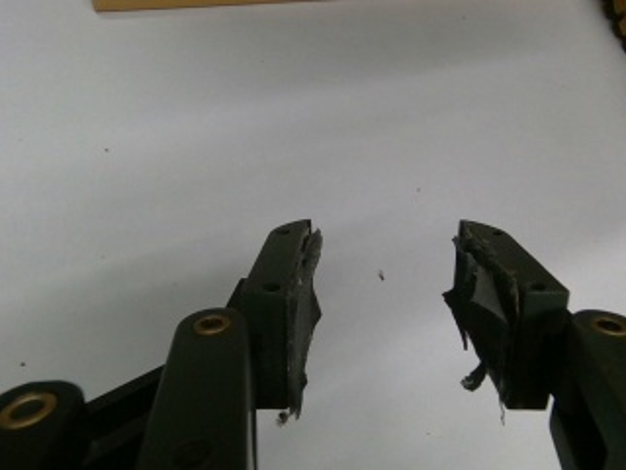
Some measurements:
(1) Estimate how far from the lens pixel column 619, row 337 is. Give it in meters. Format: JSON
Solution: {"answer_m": 0.065}
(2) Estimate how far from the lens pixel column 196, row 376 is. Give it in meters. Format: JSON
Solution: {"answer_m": 0.063}
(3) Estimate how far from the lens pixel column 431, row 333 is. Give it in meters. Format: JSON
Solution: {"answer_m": 0.187}
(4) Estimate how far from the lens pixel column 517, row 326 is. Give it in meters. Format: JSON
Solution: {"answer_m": 0.075}
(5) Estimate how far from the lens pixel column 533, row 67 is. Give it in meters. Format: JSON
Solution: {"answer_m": 0.267}
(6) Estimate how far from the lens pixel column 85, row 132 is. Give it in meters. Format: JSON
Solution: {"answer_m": 0.180}
